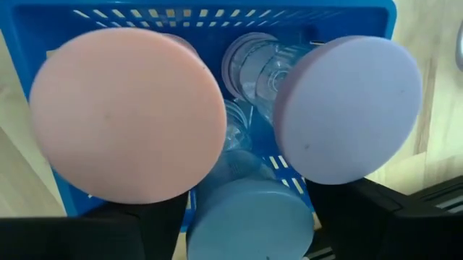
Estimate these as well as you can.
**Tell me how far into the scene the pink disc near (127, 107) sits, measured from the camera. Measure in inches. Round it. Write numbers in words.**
two inches

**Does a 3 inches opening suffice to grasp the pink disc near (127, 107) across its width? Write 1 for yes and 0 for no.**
1

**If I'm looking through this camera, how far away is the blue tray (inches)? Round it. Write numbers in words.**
three inches

